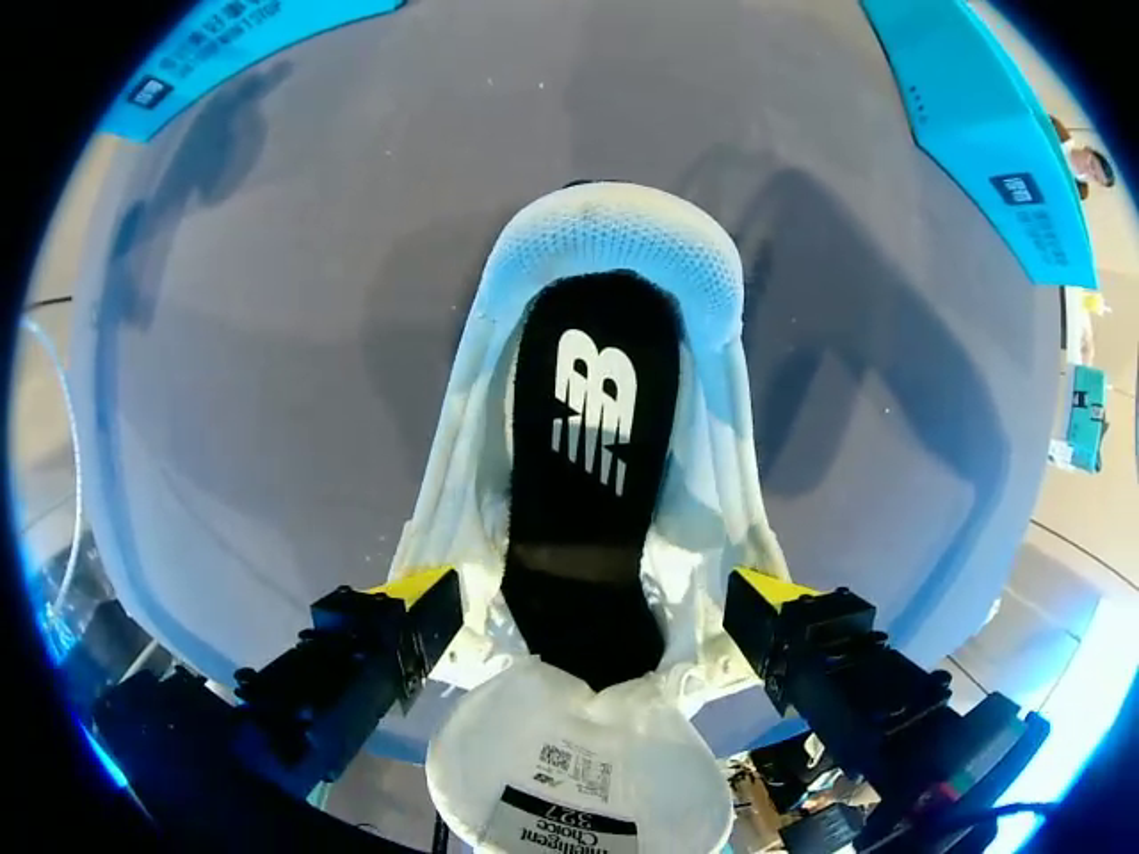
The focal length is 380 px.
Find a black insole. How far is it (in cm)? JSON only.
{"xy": [598, 347], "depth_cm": 12.6}
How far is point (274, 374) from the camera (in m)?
0.15
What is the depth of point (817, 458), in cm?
19.9
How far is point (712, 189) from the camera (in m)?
0.15
